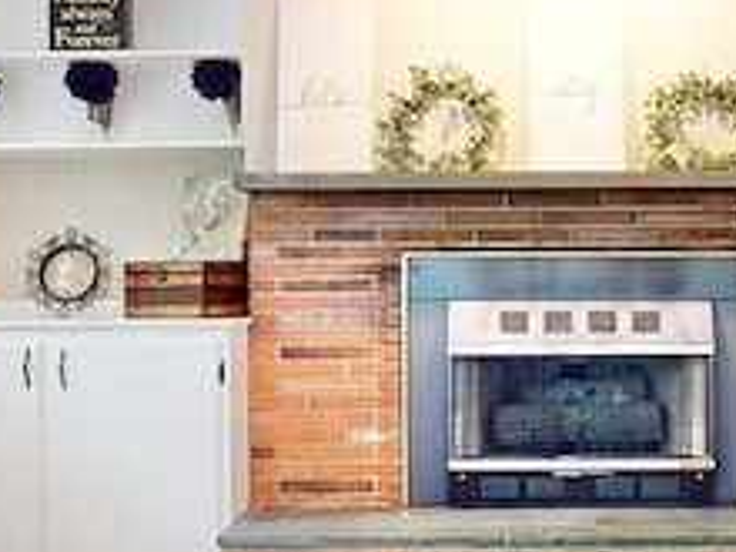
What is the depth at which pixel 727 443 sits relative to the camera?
3.37m

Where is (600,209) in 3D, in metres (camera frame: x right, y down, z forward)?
(0.77, -0.22, 3.47)

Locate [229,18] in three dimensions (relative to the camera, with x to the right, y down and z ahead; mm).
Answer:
(-465, -903, 3931)

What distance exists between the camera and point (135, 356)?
3.42 m

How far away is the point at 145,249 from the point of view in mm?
3936

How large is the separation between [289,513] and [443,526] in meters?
0.53

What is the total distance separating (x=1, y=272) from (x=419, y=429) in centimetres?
159

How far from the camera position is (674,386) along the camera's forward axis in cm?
345

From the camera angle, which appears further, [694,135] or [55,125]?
[55,125]

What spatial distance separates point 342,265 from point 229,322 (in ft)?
1.38

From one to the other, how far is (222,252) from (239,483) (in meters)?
0.82

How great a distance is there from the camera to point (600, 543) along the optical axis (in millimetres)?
3029

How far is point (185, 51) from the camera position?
3.73 meters

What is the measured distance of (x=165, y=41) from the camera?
3964 mm

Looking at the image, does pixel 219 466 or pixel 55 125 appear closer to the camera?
pixel 219 466

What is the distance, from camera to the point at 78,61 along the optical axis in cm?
380

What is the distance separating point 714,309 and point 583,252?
47 cm

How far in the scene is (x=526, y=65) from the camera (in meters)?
3.50

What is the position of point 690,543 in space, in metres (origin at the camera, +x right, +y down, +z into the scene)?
(0.93, 0.77, 2.98)

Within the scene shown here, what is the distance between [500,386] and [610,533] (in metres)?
0.67
